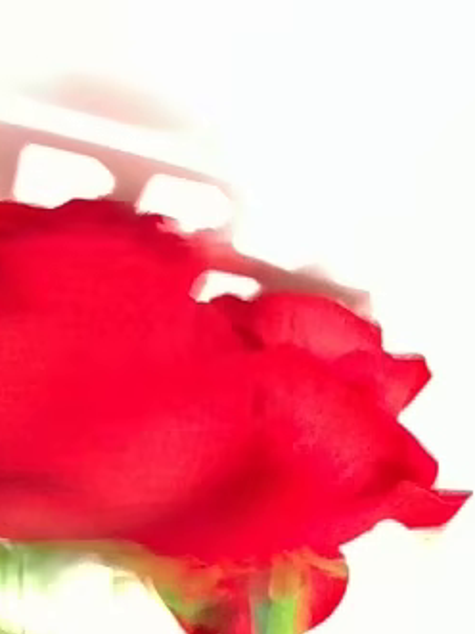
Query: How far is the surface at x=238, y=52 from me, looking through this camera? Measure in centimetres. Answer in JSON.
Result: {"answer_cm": 26.4}
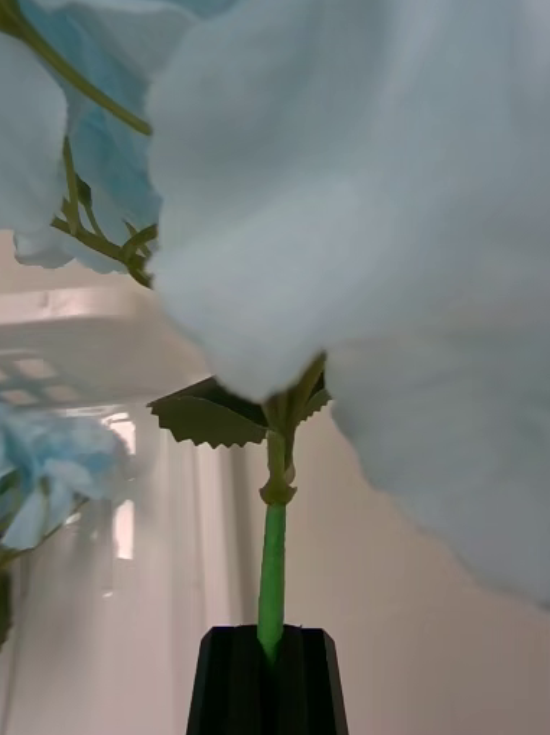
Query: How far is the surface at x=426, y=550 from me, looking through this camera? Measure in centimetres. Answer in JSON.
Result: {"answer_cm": 33.1}
